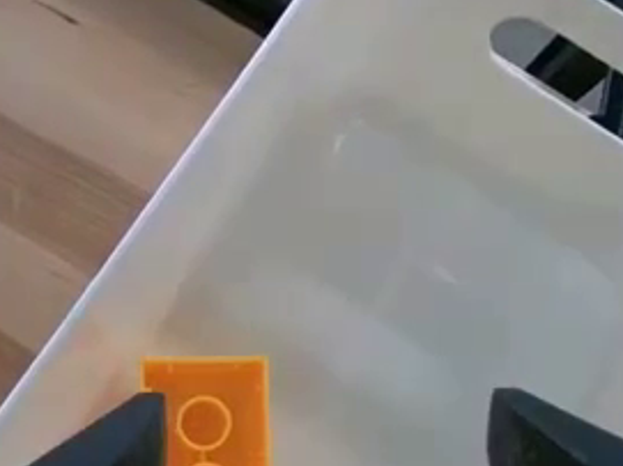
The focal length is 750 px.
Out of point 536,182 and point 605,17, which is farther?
point 536,182

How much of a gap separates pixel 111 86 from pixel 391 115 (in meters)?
0.089

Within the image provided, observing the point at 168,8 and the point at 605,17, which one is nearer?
the point at 605,17

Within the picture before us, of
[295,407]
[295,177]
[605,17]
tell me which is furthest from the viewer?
[295,177]

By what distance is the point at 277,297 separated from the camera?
8.61 inches

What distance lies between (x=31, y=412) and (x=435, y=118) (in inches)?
6.06

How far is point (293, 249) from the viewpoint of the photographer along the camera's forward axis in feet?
0.737

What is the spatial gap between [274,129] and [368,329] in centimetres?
6.7

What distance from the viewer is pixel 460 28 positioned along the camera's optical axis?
0.661 ft

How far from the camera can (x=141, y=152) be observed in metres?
0.228

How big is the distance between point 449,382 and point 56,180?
0.133 m

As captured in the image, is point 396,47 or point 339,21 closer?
point 339,21

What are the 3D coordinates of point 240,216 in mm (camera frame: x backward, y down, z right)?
(-224, -5, -22)

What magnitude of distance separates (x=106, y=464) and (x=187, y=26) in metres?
0.194

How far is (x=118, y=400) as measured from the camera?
19.9cm

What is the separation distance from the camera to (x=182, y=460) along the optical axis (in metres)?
0.173

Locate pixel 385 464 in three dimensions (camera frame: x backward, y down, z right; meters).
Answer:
(-0.212, 0.067, 0.021)

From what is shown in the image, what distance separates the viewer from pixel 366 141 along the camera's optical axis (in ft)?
0.795

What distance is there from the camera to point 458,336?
0.229m

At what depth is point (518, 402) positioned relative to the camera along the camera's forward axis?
0.099 meters

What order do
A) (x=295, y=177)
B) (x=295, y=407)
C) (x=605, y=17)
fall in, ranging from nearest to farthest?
(x=605, y=17) < (x=295, y=407) < (x=295, y=177)

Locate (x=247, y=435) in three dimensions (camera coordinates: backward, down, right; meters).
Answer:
(-0.179, 0.050, -0.016)

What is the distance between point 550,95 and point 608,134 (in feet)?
0.062
